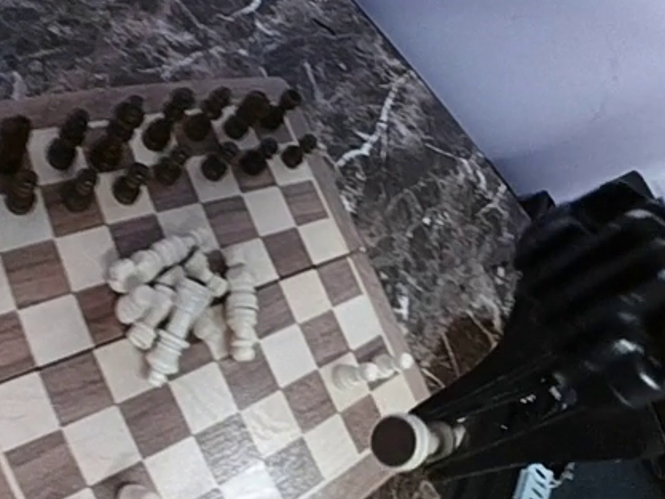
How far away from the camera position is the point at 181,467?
0.251 m

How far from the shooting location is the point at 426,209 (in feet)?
1.618

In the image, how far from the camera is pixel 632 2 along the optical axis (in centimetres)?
47.9

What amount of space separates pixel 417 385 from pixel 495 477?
13.5 centimetres

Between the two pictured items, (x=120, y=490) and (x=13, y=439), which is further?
(x=120, y=490)

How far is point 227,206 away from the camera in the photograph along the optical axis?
0.327 metres

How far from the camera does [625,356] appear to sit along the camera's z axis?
0.069 metres

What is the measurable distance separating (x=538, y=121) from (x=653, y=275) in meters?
0.610

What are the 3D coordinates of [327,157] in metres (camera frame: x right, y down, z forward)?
(-0.004, -0.074, 0.436)

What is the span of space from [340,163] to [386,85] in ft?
0.441

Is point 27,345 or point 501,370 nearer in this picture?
point 501,370

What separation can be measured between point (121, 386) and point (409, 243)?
0.279 m

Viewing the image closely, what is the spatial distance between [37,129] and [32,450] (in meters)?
0.165

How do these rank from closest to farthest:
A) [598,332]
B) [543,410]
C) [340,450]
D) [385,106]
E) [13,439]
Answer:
[598,332], [543,410], [13,439], [340,450], [385,106]

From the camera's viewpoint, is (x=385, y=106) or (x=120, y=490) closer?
(x=120, y=490)

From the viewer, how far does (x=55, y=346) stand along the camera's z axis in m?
0.234

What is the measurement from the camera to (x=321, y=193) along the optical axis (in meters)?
0.380

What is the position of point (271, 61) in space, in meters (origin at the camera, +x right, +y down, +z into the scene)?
(-0.051, -0.156, 0.437)

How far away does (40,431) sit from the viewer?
21.6cm

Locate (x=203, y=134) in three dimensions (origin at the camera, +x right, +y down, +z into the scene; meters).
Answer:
(-0.080, -0.071, 0.329)

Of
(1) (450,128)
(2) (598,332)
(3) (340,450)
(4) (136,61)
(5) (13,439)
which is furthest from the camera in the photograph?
(1) (450,128)

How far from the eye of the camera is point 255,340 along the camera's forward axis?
12.05 inches

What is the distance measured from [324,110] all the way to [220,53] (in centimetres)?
10.2
